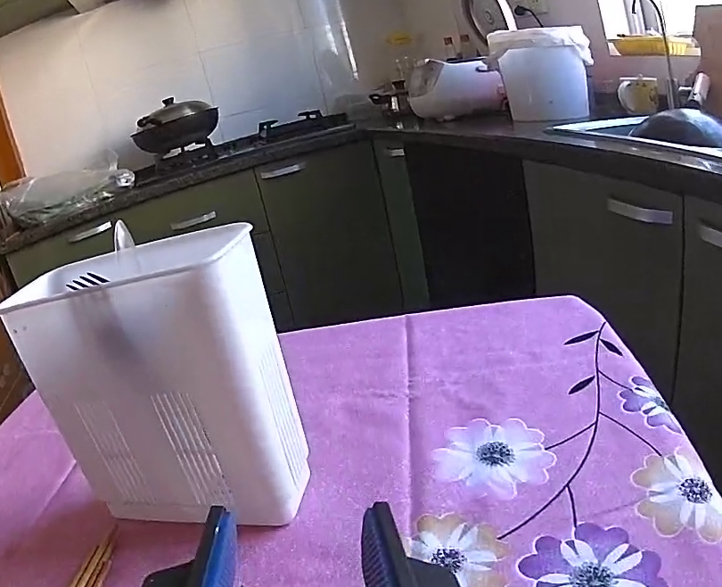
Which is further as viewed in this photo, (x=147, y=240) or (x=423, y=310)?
(x=423, y=310)

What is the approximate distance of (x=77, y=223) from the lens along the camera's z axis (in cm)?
159.4

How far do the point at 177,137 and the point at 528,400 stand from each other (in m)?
1.729

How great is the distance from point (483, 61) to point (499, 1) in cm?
19.6

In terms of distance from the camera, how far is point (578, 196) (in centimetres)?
84.9

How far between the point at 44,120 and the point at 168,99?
0.584 m

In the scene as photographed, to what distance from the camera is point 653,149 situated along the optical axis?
70.1cm

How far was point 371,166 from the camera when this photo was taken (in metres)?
1.828

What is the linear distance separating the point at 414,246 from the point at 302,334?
125.1 cm

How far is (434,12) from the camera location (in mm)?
1980

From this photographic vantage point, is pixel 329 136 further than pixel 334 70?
No

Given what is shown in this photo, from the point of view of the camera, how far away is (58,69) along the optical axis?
1872 millimetres

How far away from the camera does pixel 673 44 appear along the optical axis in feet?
3.488

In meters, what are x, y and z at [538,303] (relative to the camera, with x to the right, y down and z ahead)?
(0.164, 0.005, 0.491)

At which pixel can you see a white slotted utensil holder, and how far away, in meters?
(163, 384), 0.249 meters

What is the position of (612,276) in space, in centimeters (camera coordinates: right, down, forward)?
(40.5, -4.0, 82.2)

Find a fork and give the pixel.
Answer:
[87,282]

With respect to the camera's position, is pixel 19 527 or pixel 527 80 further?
pixel 527 80

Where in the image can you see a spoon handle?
[123, 237]

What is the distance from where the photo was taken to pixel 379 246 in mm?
1929
